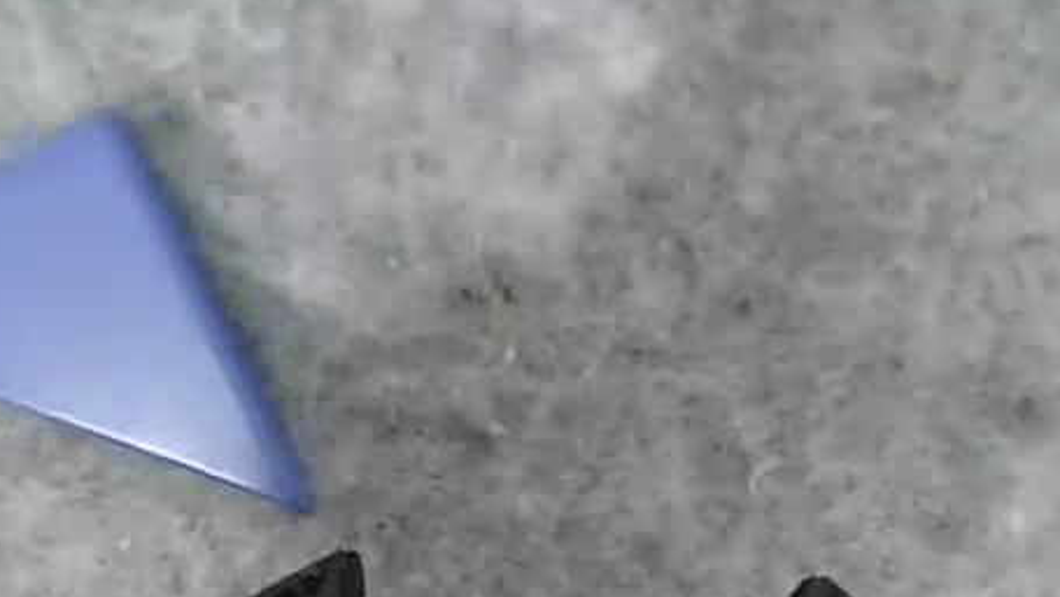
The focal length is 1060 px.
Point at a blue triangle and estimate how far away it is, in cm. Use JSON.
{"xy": [47, 304], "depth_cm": 11.9}
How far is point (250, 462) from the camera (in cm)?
12.2
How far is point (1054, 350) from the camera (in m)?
0.130
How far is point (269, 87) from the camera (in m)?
0.122
